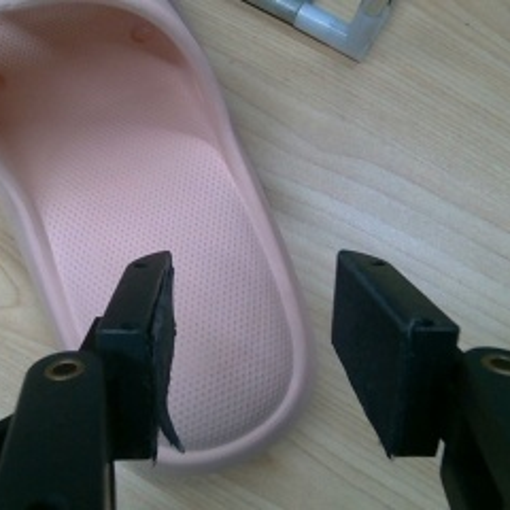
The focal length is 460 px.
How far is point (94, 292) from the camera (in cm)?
15.5
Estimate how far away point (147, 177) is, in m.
0.168
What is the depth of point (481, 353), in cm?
7.1
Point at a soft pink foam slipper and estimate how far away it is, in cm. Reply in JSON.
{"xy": [71, 92], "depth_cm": 18.7}
